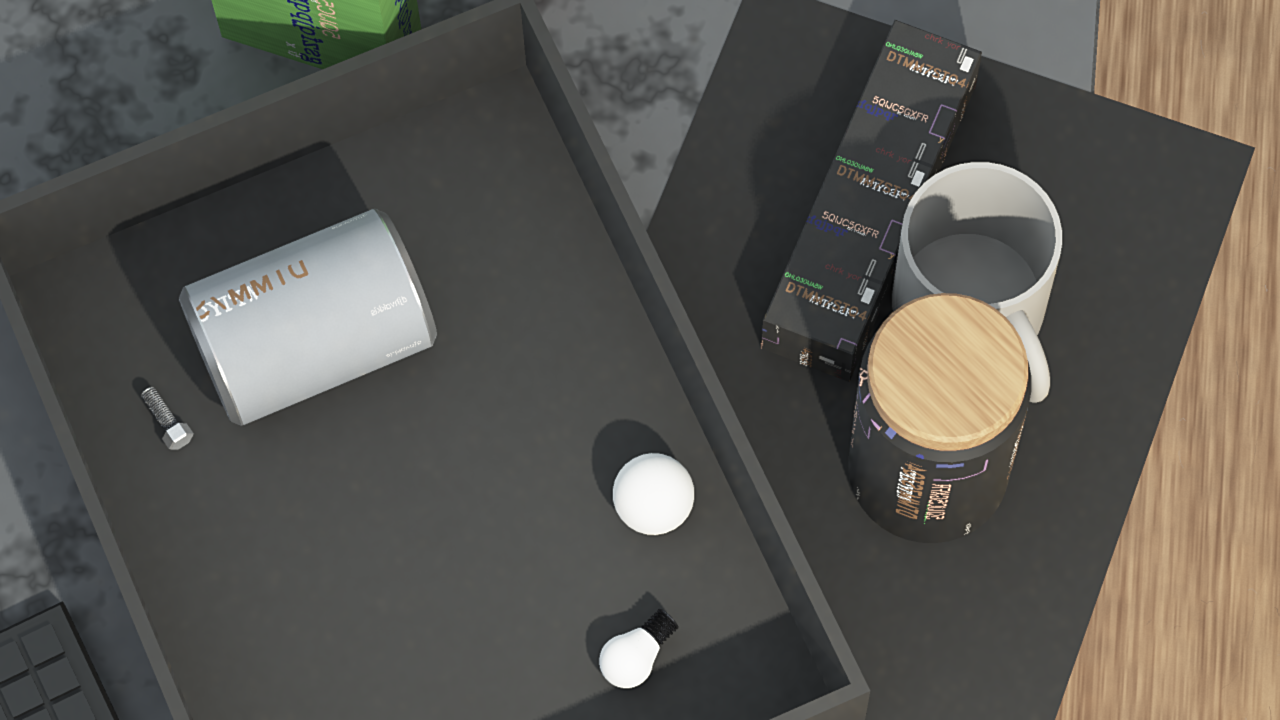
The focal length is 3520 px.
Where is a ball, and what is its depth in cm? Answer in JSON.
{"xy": [653, 494], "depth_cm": 170.2}
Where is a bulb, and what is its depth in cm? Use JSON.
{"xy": [635, 651], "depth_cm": 168.9}
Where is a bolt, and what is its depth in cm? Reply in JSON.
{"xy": [167, 421], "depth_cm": 174.9}
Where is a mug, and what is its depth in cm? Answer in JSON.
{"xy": [984, 249], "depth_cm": 178.7}
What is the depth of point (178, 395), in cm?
176.5
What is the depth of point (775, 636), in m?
1.716
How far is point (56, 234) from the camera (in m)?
1.770
